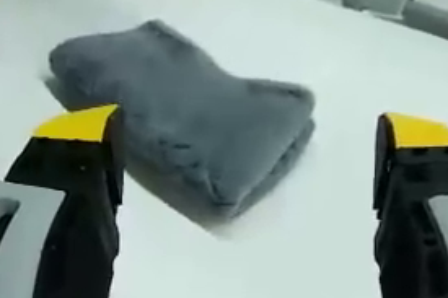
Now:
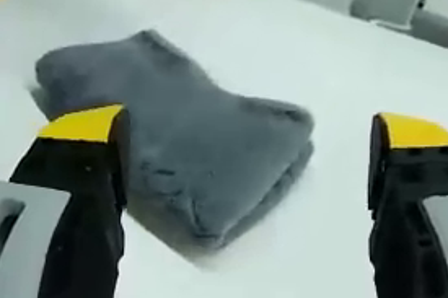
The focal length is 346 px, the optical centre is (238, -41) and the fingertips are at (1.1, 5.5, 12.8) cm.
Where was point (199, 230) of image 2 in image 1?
[217, 198]
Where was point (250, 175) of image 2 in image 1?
[259, 148]
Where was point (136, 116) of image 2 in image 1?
[147, 100]
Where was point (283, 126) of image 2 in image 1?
[286, 104]
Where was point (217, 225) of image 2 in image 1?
[233, 193]
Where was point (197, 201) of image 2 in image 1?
[213, 172]
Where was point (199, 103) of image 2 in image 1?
[207, 85]
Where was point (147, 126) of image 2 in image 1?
[160, 107]
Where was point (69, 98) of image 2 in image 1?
[85, 85]
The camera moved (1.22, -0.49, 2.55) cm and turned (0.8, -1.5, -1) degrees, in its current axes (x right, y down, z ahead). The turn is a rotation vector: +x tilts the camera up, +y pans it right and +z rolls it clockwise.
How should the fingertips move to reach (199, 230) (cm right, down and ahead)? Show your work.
Same point in image 1: (217, 198)
Lens distortion: too large to triangulate
Depth: about 17.3 cm
Right of the camera: about -2.6 cm
Down from the camera: about 17.6 cm
From the fingertips = (right, down, depth) - fingertips = (-2.6, 17.6, 17.3) - (1.1, 5.5, 12.8) = (-3.7, 12.1, 4.5) cm
If I closed now, would that point be between the fingertips? no
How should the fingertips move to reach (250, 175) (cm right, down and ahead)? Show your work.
Same point in image 1: (259, 148)
Lens distortion: too large to triangulate
Depth: about 22.1 cm
Right of the camera: about 0.8 cm
Down from the camera: about 16.0 cm
From the fingertips = (right, down, depth) - fingertips = (0.8, 16.0, 22.1) - (1.1, 5.5, 12.8) = (-0.3, 10.5, 9.3) cm
If I closed now, would that point be between the fingertips? no
